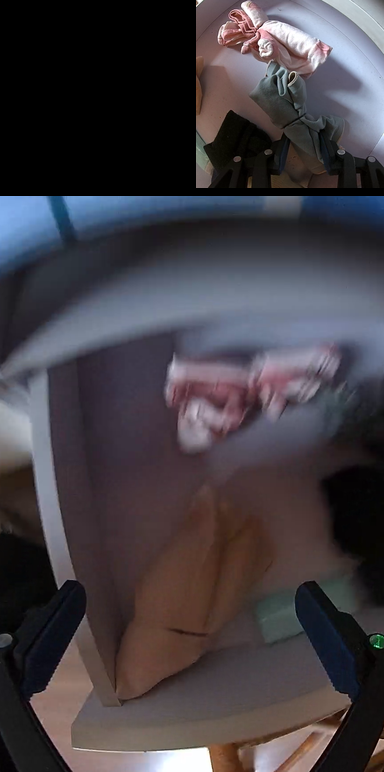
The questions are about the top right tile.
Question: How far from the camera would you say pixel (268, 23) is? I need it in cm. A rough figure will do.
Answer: approximately 14cm

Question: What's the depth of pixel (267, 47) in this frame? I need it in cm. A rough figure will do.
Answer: approximately 12cm

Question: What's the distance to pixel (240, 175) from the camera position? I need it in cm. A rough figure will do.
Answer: approximately 5cm

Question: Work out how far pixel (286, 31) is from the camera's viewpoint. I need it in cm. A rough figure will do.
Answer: approximately 13cm

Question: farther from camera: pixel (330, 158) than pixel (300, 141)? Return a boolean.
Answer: false

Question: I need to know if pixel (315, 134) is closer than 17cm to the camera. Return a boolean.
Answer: true

